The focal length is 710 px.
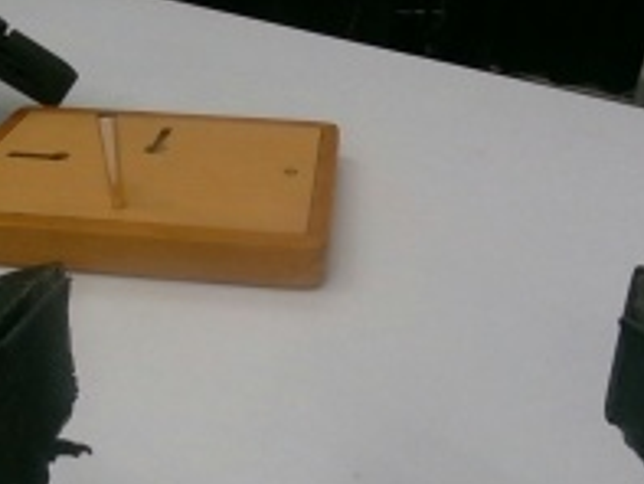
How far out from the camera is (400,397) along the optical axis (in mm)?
236

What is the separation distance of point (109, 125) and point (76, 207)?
0.037m

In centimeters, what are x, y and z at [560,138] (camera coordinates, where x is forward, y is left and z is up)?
(42.1, -13.6, 5.9)

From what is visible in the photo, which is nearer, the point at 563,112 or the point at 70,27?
the point at 563,112

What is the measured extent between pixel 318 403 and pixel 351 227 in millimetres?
112

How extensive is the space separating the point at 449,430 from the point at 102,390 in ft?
0.374

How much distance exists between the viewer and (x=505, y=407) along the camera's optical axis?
0.772 feet

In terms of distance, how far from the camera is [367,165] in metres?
0.380

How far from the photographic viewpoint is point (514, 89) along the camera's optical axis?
0.486 m

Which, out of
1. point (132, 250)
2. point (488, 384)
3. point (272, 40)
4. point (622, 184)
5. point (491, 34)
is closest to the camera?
point (488, 384)

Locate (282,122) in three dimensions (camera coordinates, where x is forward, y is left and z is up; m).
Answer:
(0.373, 0.021, 0.062)

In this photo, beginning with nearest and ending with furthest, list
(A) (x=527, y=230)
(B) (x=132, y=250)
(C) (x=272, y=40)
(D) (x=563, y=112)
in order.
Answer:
(B) (x=132, y=250), (A) (x=527, y=230), (D) (x=563, y=112), (C) (x=272, y=40)

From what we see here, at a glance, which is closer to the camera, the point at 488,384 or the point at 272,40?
the point at 488,384

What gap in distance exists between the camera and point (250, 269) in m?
0.277

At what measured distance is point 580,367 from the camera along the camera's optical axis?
0.254 m

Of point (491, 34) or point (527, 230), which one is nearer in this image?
point (527, 230)

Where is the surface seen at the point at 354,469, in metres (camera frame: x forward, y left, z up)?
(0.210, -0.009, -0.068)

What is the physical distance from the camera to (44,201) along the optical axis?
300mm

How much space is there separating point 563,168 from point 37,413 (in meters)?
0.351

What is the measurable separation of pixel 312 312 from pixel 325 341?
0.018m

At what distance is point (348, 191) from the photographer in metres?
0.356

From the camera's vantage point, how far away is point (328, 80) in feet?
1.589

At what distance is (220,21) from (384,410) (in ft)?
1.447
